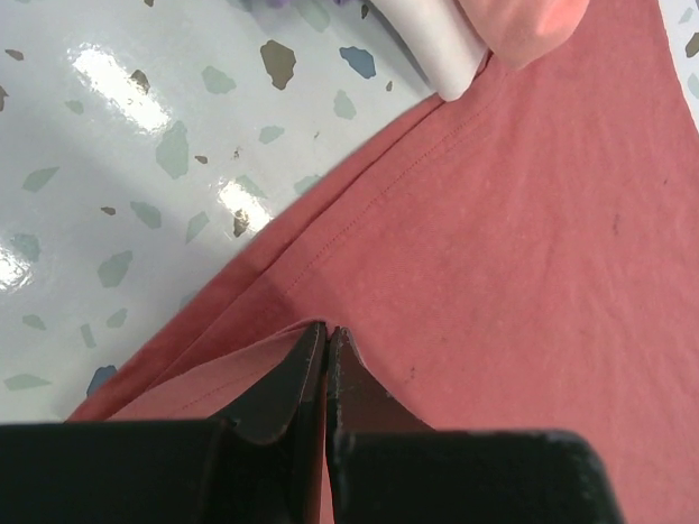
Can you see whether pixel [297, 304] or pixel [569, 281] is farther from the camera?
pixel [569, 281]
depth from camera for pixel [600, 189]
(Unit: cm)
27.8 cm
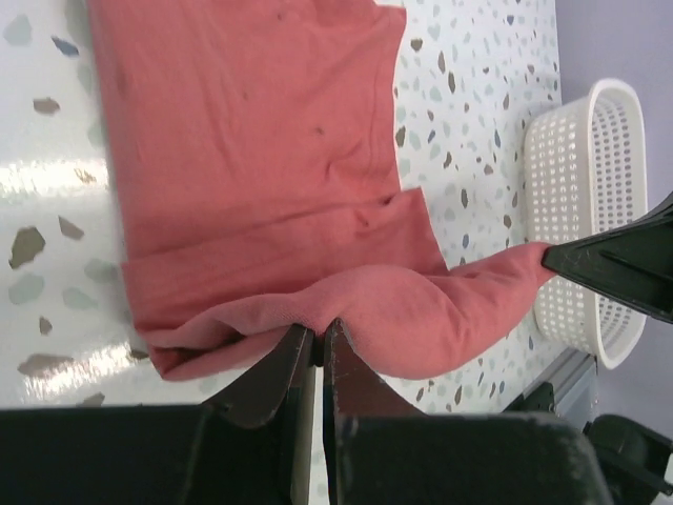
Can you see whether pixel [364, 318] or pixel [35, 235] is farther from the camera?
pixel [35, 235]
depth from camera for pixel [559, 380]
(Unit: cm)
61.5 cm
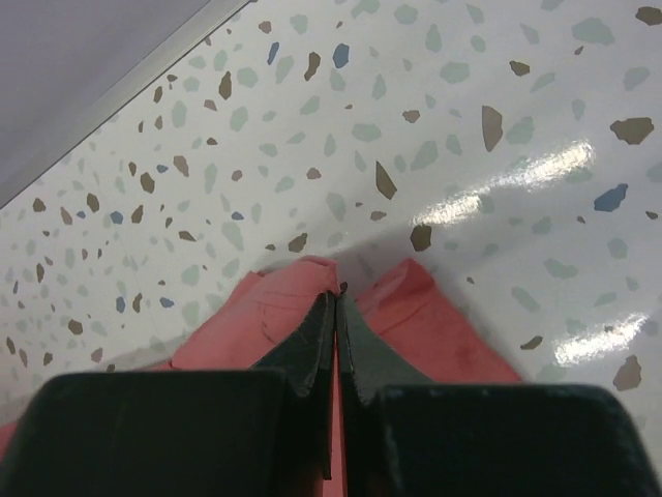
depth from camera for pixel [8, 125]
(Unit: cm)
34.7 cm
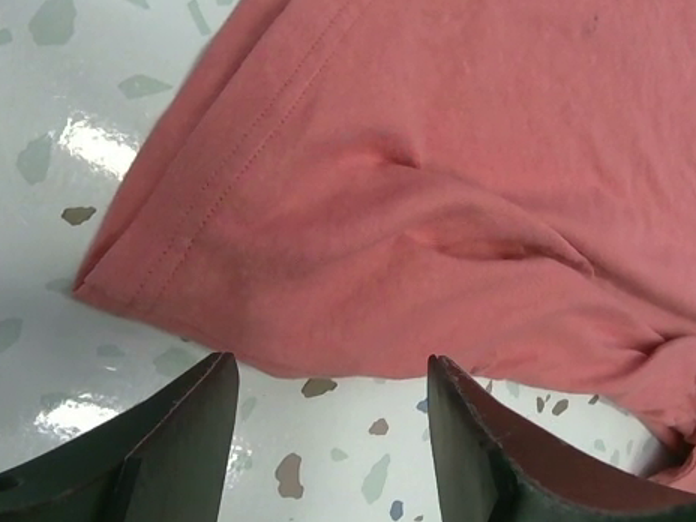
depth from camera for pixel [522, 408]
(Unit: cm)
29.6 cm
